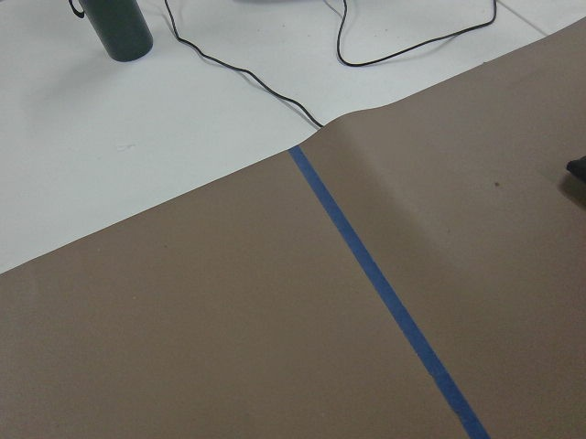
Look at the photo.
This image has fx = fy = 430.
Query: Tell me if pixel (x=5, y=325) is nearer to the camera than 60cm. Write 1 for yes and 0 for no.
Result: 1
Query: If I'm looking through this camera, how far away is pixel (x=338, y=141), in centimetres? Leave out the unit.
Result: 36.4
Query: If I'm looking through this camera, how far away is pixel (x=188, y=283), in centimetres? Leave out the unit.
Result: 31.3
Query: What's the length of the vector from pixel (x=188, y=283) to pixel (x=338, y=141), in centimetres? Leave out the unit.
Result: 17.0
